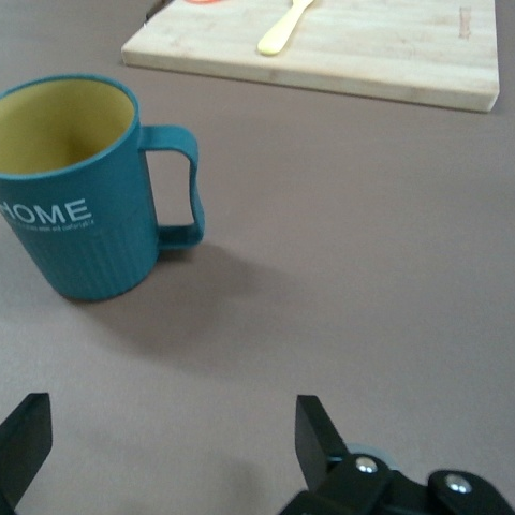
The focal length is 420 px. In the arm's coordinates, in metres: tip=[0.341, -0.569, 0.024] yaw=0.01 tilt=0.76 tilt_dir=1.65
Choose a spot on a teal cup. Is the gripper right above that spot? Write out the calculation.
Teal cup: pixel (57, 147)
Spot straight below the gripper: (182, 442)
Gap right in the picture ≈ -0.069 m
Gap up in the picture ≈ 0.150 m
Picture right, in the arm's axes = (cos(yaw), sin(yaw)) = (cos(0.01), sin(0.01)) = (1.000, 0.010)
Picture up, in the arm's axes = (-sin(yaw), cos(yaw)) = (-0.010, 1.000)
Move = gap right * picture right + gap up * picture up = -0.069 * (1.000, 0.010) + 0.150 * (-0.010, 1.000) = (-0.071, 0.149) m
New position = tip + move = (0.341, -0.569) + (-0.071, 0.149) = (0.270, -0.420) m
Distance to move = sqrt((-0.071)^2 + 0.149^2) = 0.165 m
Lined up (within 0.02 m)? 0.165 >= 0.02, so no
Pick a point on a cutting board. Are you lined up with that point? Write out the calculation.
Cutting board: pixel (407, 50)
Spot straight below the gripper: (182, 442)
Gap right in the picture ≈ 0.195 m
Gap up in the picture ≈ 0.314 m
Picture right, in the arm's axes = (cos(yaw), sin(yaw)) = (cos(0.01), sin(0.01)) = (1.000, 0.010)
Picture up, in the arm's axes = (-sin(yaw), cos(yaw)) = (-0.010, 1.000)
Move = gap right * picture right + gap up * picture up = 0.195 * (1.000, 0.010) + 0.314 * (-0.010, 1.000) = (0.192, 0.316) m
New position = tip + move = (0.341, -0.569) + (0.192, 0.316) = (0.533, -0.253) m
Distance to move = sqrt(0.192^2 + 0.316^2) = 0.370 m
Lined up (within 0.02 m)? 0.370 >= 0.02, so no
